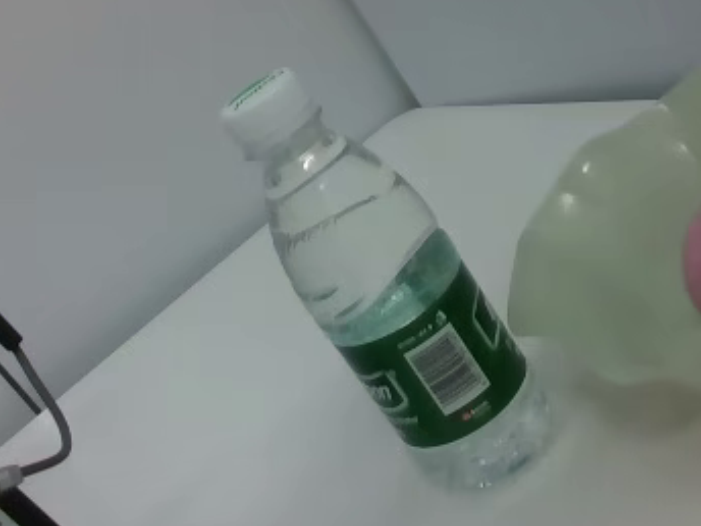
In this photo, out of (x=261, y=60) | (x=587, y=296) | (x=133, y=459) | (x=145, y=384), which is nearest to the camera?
(x=587, y=296)

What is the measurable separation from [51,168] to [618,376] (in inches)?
21.24

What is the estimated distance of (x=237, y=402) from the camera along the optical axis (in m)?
0.679

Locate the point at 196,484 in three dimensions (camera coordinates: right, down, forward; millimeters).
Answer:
(-78, 112, 625)

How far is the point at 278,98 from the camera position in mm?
426

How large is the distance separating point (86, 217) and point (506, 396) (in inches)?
18.64

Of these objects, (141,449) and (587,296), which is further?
(141,449)

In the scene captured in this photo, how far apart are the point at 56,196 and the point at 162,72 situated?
113mm

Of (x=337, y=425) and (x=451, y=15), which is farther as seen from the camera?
(x=451, y=15)

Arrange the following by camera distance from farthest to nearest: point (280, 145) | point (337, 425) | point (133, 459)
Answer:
point (133, 459), point (337, 425), point (280, 145)

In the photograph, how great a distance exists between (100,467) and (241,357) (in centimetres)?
10.1

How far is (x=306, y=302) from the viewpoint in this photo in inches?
18.06

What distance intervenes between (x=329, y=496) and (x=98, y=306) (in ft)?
1.254

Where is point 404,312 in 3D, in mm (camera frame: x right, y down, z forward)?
(20, 18, 445)

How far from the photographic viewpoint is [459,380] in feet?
1.493

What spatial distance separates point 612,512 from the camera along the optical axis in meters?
0.428

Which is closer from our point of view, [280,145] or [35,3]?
[280,145]

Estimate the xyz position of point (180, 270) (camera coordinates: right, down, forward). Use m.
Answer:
(-0.124, 0.005, 0.899)

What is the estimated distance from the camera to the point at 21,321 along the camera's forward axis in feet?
2.811

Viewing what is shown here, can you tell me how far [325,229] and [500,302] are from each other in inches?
7.17

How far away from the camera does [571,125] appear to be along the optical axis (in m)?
0.734

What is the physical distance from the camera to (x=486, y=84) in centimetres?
83.7

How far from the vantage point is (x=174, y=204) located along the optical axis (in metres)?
0.888
